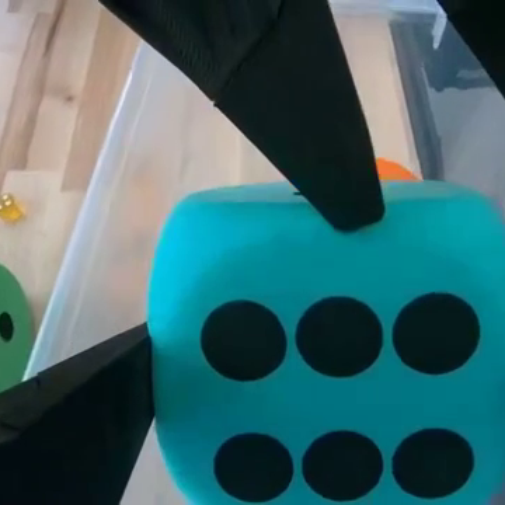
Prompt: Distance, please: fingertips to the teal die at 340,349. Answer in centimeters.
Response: The teal die at 340,349 is located 1.9 centimeters from the end effector's fingertips.

